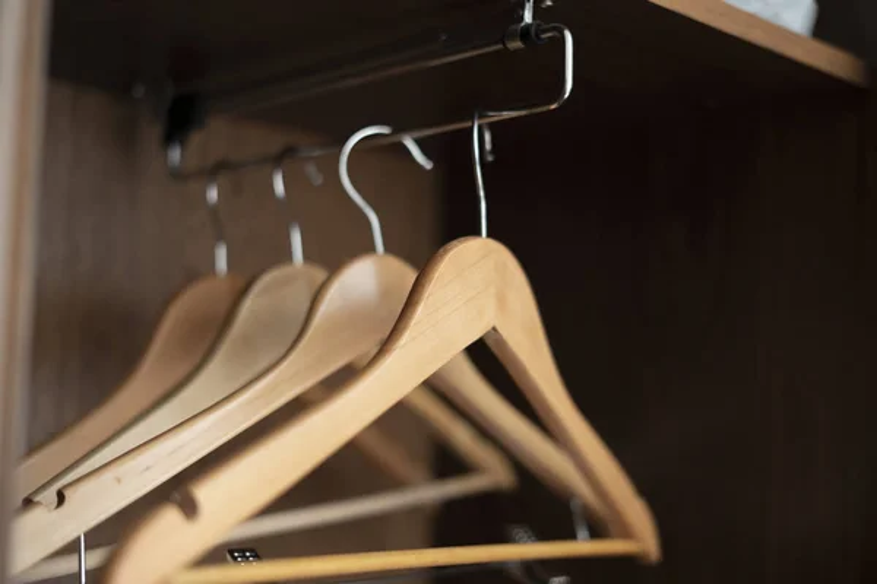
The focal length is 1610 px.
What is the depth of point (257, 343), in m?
0.896
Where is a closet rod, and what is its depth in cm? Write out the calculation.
Location: (420, 133)
Endpoints: (174, 177), (572, 63)
Apparent size = √((572 - 174)² + (177 - 63)²) = 414 px
Physical size ≈ 21.1 cm
Distance = focal length × physical size / apparent size = 1610 × 21.1 / 414 = 82.1 cm
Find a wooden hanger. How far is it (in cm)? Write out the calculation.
Location: (310, 362)
Endpoints: (16, 520), (464, 358)
Apparent size = √((464 - 16)² + (520 - 358)²) = 476 px
Physical size ≈ 24.2 cm
Distance = focal length × physical size / apparent size = 1610 × 24.2 / 476 = 81.9 cm
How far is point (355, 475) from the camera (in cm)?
116.8
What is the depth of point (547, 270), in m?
1.145
